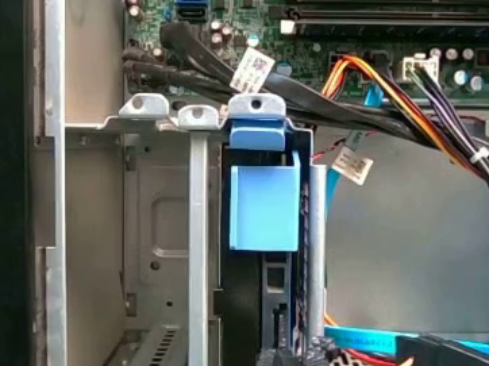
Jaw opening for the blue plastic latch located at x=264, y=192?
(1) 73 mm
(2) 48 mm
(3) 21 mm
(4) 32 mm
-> 3
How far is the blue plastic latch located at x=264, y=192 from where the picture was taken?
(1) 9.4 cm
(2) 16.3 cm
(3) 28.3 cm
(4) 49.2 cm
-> 2
